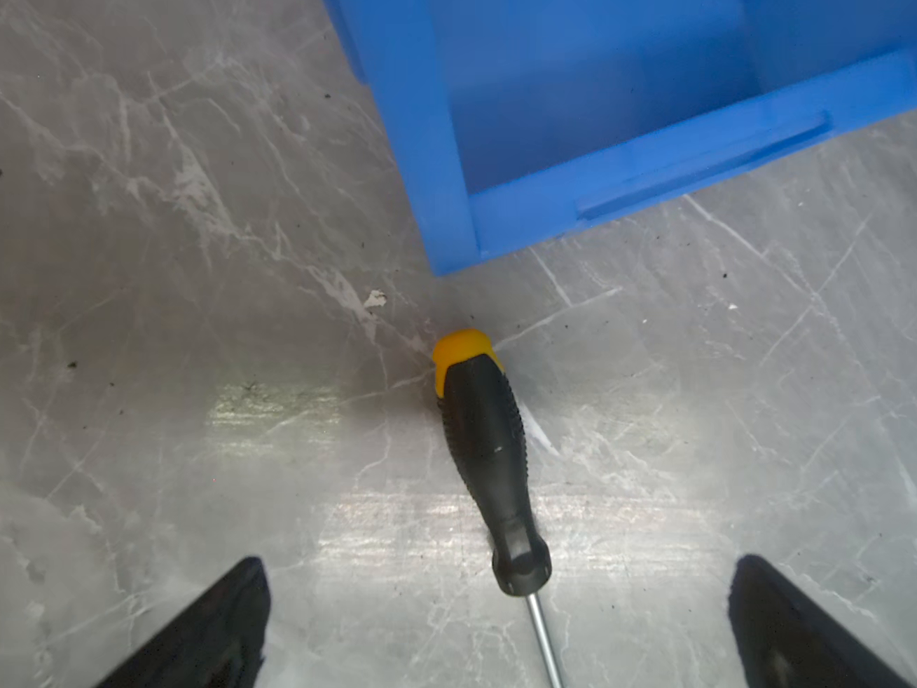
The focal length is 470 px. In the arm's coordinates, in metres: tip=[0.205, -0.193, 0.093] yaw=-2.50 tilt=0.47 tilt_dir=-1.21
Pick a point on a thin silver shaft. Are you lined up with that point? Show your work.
Thin silver shaft: pixel (536, 611)
Going straight down, the gripper lands at: (478, 481)
Gap right in the picture ≈ 0.024 m
Gap up in the picture ≈ -0.057 m
Picture right, in the arm's axes = (cos(yaw), sin(yaw)) = (cos(-2.50), sin(-2.50)) = (-0.801, -0.598)
Picture up, in the arm's axes = (-sin(yaw), cos(yaw)) = (0.598, -0.801)
Move = gap right × picture right + gap up × picture up = 0.024 × (-0.801, -0.598) + (-0.057) × (0.598, -0.801) = (-0.053, 0.031) m
Goal = tip + move = (0.205, -0.193) + (-0.053, 0.031) = (0.152, -0.162) m
Distance to move = √((-0.053)² + 0.031²) = 0.061 m
Lined up (within 0.02 m)? 0.061 ≥ 0.02, so no
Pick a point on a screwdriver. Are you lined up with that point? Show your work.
Screwdriver: pixel (480, 412)
Going straight down, the gripper lands at: (478, 481)
Gap right in the picture ≈ 0.001 m
Gap up in the picture ≈ 0.021 m
Picture right, in the arm's axes = (cos(yaw), sin(yaw)) = (cos(-2.50), sin(-2.50)) = (-0.801, -0.598)
Picture up, in the arm's axes = (-sin(yaw), cos(yaw)) = (0.598, -0.801)
Move = gap right × picture right + gap up × picture up = 0.001 × (-0.801, -0.598) + 0.021 × (0.598, -0.801) = (0.012, -0.017) m
Goal = tip + move = (0.205, -0.193) + (0.012, -0.017) = (0.217, -0.210) m
Distance to move = √(0.012² + (-0.017)²) = 0.021 m
Lined up (within 0.02 m)? 0.021 ≥ 0.02, so no
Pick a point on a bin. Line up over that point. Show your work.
Bin: pixel (597, 55)
Going straight down, the gripper lands at: (478, 481)
Gap right in the picture ≈ 0.044 m
Gap up in the picture ≈ 0.138 m
Picture right, in the arm's axes = (cos(yaw), sin(yaw)) = (cos(-2.50), sin(-2.50)) = (-0.801, -0.598)
Picture up, in the arm's axes = (-sin(yaw), cos(yaw)) = (0.598, -0.801)
Move = gap right × picture right + gap up × picture up = 0.044 × (-0.801, -0.598) + 0.138 × (0.598, -0.801) = (0.047, -0.137) m
Goal = tip + move = (0.205, -0.193) + (0.047, -0.137) = (0.252, -0.330) m
Distance to move = √(0.047² + (-0.137)²) = 0.145 m
Lined up before the move (within 0.02 m)? 0.145 ≥ 0.02, so no
